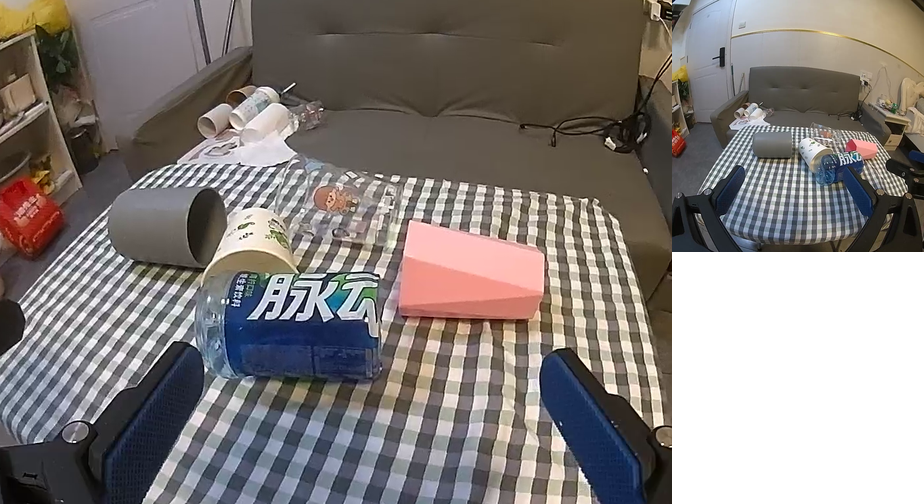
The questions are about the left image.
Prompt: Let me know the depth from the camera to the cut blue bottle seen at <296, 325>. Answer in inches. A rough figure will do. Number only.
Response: 9

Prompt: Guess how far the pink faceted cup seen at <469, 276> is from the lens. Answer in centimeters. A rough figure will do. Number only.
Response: 26

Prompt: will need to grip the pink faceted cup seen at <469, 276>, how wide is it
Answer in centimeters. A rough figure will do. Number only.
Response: 6

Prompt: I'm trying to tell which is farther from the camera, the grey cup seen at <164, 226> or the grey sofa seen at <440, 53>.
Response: grey sofa

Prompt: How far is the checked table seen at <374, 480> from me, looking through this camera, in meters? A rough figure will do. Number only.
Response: 0.20

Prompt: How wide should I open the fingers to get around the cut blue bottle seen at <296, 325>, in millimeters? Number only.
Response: 63

